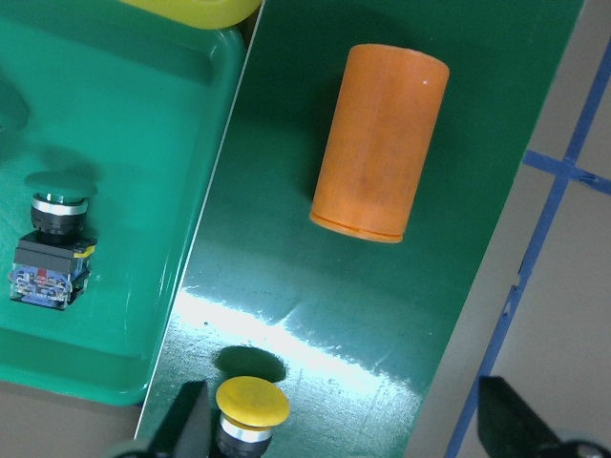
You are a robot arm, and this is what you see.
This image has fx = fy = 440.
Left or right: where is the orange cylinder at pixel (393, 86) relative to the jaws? right
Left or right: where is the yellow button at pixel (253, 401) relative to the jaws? left
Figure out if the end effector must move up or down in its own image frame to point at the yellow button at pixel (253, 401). down
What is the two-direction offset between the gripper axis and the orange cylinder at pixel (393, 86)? right by 0.023 metres, up by 0.112 metres
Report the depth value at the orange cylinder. 0.178 metres
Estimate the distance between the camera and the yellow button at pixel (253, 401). 0.228 metres
